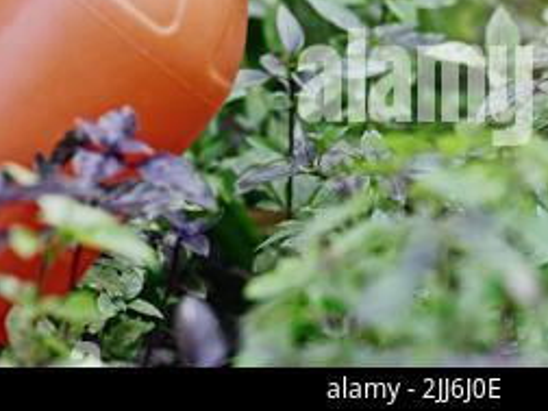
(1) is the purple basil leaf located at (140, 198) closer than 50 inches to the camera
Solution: Yes
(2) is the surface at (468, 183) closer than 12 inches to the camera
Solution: No
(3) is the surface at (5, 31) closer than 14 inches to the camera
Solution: No
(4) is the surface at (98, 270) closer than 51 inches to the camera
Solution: Yes
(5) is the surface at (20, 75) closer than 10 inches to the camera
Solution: No
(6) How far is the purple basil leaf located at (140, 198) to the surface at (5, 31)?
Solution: 0.114 metres
